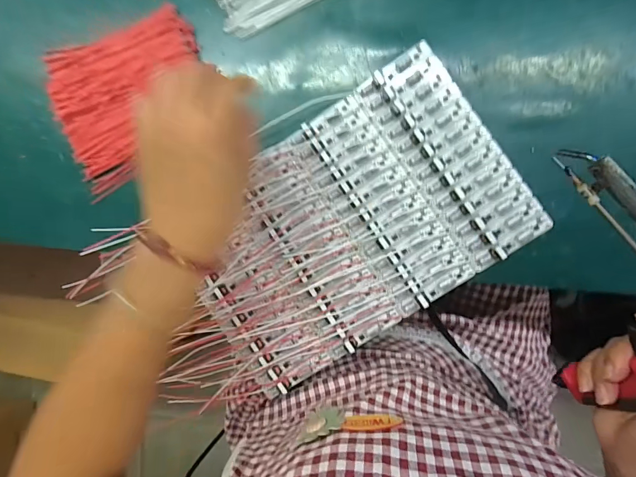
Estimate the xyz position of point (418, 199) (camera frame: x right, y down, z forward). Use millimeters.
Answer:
(89, -34, 328)

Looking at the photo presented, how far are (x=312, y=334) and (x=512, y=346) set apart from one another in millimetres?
242

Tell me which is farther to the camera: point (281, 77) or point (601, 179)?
point (281, 77)

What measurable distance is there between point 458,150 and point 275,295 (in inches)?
8.19

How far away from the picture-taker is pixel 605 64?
304 millimetres

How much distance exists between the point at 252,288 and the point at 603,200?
0.28 meters

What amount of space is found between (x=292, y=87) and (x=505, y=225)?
0.23m

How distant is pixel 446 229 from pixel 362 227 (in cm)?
7.3

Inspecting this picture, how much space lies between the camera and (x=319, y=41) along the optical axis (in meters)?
0.34

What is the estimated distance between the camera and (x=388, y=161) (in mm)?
330

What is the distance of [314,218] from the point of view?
1.121 feet

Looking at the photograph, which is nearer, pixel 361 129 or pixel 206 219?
pixel 206 219

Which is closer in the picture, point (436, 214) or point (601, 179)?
point (601, 179)

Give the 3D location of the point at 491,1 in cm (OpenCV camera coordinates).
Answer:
(14.7, -20.1, 31.3)

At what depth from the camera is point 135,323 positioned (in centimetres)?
24.1

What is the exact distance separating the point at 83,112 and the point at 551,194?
0.43m

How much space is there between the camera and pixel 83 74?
350 millimetres

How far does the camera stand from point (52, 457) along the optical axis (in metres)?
0.26

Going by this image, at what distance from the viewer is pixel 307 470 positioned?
0.697ft

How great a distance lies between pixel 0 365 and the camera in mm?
722

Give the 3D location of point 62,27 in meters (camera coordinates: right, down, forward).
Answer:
(-0.253, -0.209, 0.367)
